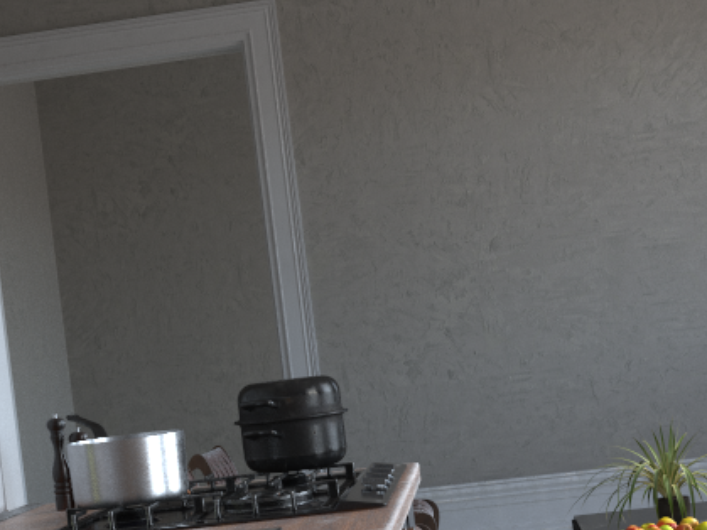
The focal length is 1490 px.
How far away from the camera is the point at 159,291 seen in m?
10.5

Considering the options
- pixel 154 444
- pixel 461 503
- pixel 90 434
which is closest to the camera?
pixel 154 444

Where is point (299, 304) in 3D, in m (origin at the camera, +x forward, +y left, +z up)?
(7.98, 0.29, -0.21)

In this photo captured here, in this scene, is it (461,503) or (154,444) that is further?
(461,503)

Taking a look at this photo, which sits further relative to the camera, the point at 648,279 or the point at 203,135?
the point at 203,135

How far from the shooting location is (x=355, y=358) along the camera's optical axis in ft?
26.1

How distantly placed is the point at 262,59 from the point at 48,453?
10.6 ft

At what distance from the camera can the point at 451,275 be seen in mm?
7948

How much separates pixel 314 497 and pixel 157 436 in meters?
0.27

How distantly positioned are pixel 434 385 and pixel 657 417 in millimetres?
1178

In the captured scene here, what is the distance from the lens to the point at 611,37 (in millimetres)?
7933

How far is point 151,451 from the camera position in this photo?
2.13m

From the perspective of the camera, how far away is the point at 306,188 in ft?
26.4

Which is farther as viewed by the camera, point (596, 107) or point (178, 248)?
point (178, 248)

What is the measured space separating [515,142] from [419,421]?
1557 mm

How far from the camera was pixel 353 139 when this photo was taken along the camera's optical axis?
803 centimetres

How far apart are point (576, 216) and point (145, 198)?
3.69 metres

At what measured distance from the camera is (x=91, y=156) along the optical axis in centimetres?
1054

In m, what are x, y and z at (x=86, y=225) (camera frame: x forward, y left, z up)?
(10.52, 1.87, 0.28)

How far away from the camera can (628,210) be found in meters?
7.89

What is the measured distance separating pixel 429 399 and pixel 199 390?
9.47 ft

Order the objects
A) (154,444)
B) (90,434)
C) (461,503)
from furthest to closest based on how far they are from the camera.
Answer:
(90,434)
(461,503)
(154,444)

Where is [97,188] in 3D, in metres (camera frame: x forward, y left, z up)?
(10.53, 1.80, 0.53)
